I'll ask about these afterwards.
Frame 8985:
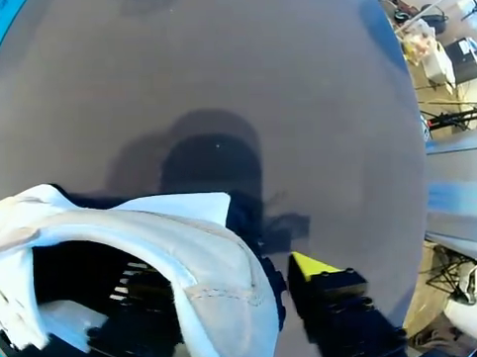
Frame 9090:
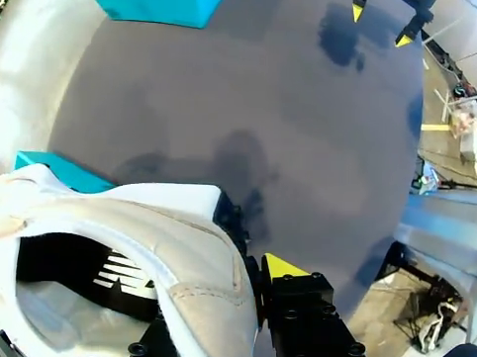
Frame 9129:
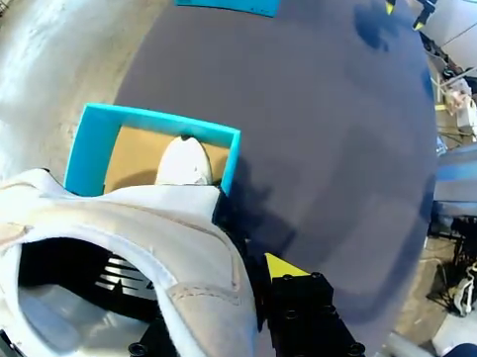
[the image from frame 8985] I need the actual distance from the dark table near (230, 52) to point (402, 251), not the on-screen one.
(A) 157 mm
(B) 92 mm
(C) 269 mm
C
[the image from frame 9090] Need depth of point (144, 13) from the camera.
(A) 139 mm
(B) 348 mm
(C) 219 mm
B
